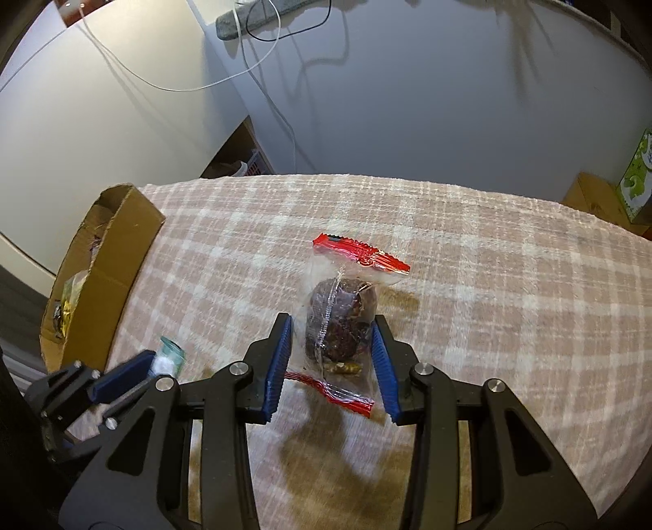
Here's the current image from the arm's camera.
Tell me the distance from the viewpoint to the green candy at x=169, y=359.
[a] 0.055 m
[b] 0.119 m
[b]
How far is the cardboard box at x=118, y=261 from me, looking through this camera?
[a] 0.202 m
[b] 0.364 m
[a]
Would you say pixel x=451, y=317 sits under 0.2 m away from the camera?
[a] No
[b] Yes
[b]
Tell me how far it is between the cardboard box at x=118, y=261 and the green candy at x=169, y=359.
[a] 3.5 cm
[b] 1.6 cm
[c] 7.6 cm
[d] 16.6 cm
[d]
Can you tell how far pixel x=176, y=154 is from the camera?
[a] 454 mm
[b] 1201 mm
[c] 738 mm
[a]
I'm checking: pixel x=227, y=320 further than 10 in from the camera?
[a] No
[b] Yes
[a]
